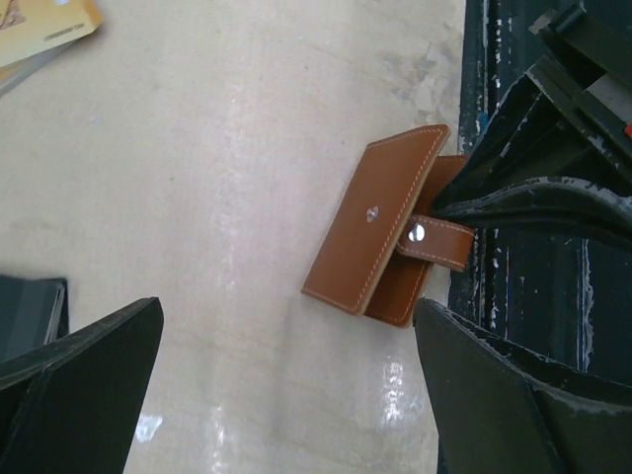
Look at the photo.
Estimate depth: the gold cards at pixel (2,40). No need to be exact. Roughly 0.25 metres
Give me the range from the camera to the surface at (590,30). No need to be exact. Roughly 0.15 metres
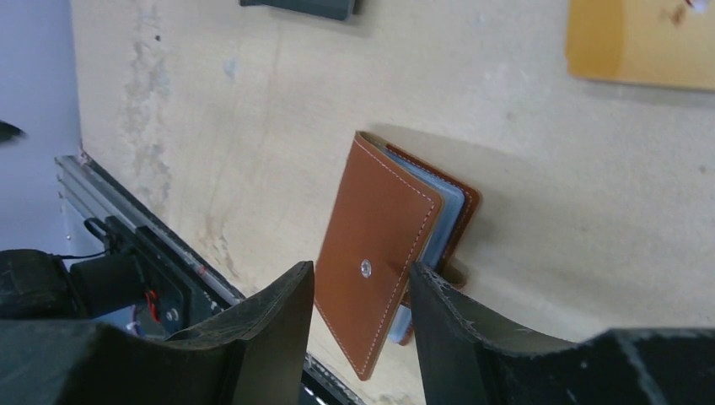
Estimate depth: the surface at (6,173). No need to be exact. Roughly 0.52 metres
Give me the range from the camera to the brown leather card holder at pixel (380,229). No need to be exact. Roughly 0.17 metres
